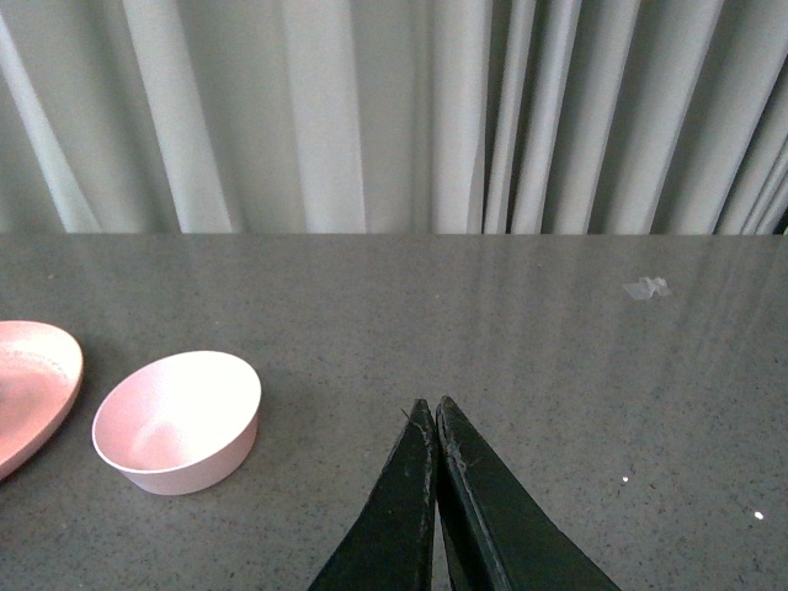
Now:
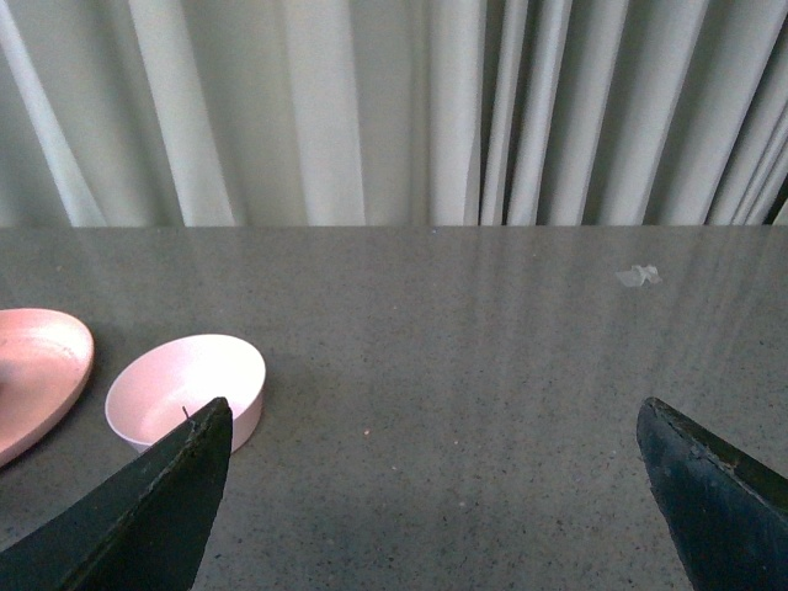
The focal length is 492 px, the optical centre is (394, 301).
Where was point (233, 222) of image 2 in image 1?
[230, 228]
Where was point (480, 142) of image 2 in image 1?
[485, 149]
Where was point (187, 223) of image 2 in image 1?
[184, 230]
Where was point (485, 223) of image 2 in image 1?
[489, 231]
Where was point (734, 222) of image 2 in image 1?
[744, 231]
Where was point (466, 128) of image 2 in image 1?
[470, 135]
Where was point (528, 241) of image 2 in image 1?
[533, 251]
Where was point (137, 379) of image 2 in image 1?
[126, 399]
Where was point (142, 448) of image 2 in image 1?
[130, 474]
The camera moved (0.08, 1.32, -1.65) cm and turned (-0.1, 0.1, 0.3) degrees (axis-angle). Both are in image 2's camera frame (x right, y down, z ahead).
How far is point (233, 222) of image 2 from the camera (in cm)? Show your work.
Match in image 1: (230, 228)
Lens distortion: small
Without the rotation = (230, 228) rotated by (0.1, -0.1, -0.3) degrees = (229, 228)
Parallax in y = 228 − 222 = 6 px, too small to triangulate
Depth ≈ 72.1 cm
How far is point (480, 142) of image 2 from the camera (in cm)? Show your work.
Match in image 1: (485, 149)
Lens distortion: small
Without the rotation = (485, 149) rotated by (0.1, -0.1, -0.3) degrees = (483, 148)
Parallax in y = 148 − 142 = 6 px, too small to triangulate
Depth ≈ 63.6 cm
